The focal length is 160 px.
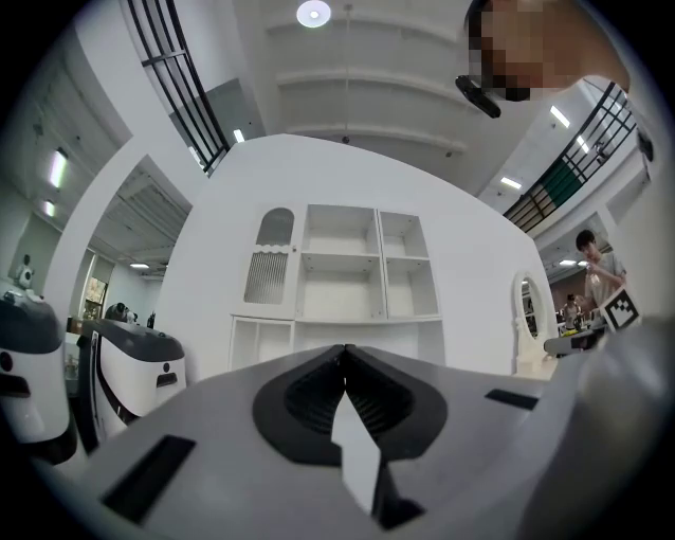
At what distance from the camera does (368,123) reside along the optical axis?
11.292 ft

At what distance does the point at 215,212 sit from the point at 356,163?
144.9cm

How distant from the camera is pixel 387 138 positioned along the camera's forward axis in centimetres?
370.9

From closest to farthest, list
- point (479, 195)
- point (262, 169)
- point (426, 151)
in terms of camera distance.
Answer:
1. point (262, 169)
2. point (426, 151)
3. point (479, 195)

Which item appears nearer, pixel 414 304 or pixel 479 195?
pixel 414 304

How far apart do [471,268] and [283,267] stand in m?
1.312

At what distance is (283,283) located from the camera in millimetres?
679

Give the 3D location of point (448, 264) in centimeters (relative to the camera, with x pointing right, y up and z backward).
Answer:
(80.1, 4.1, -101.9)

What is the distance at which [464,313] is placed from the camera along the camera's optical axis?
0.886 m

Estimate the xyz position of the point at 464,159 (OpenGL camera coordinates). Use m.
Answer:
(4.109, 3.583, -3.679)

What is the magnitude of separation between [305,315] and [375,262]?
488 mm

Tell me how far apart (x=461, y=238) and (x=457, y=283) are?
426 millimetres

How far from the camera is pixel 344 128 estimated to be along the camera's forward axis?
3575 mm

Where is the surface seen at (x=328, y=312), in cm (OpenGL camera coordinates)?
(-5.1, -24.5, -89.3)

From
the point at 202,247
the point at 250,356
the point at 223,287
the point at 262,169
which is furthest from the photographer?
the point at 262,169

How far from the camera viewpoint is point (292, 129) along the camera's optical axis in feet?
11.802

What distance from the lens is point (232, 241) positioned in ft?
3.564

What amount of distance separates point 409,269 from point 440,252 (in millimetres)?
374

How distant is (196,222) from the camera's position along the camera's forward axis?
3.940 feet

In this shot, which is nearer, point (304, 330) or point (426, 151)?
point (304, 330)

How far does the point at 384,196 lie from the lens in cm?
125.3

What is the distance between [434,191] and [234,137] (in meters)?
4.809

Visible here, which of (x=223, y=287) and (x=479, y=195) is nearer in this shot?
(x=223, y=287)
